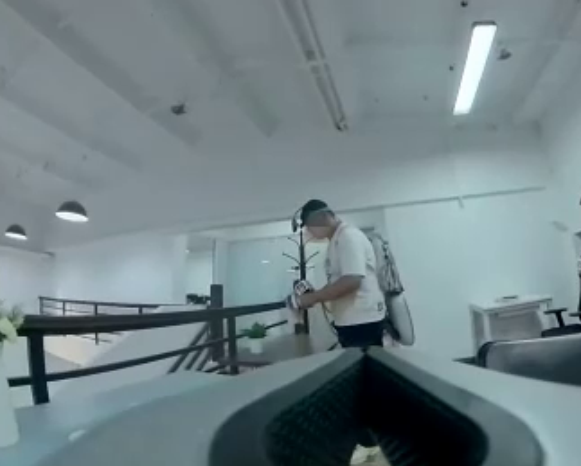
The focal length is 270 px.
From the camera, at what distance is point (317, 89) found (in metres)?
2.928

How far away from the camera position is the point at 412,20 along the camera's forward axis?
194.5 cm

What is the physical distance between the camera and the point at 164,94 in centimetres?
340.9

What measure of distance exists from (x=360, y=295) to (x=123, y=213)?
16.932ft

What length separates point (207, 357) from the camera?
3.808 meters

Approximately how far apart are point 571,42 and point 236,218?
4693 mm

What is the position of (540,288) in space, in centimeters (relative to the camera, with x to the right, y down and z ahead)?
(306.4, 77.9, 245.6)

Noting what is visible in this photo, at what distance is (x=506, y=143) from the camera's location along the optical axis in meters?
2.847

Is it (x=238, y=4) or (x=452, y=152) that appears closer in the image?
(x=238, y=4)

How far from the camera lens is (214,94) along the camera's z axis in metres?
3.366

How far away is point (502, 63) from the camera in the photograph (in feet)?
6.650

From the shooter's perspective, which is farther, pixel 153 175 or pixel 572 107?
pixel 153 175

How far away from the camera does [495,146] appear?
2.905m

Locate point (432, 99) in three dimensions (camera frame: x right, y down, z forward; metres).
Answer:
(1.806, -1.782, 2.986)

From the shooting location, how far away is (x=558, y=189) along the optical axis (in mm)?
2454

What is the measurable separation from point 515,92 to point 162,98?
184.37 inches

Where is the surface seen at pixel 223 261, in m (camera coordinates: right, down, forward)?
(-1.448, 0.623, 6.009)

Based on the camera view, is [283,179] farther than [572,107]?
Yes

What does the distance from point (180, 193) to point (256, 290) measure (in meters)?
2.429

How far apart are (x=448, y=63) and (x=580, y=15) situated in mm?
1472

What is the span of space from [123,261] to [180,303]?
1.488m

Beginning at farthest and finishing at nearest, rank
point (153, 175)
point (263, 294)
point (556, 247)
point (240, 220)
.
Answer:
1. point (263, 294)
2. point (153, 175)
3. point (240, 220)
4. point (556, 247)

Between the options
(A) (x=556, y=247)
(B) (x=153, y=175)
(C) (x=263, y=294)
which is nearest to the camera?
(A) (x=556, y=247)
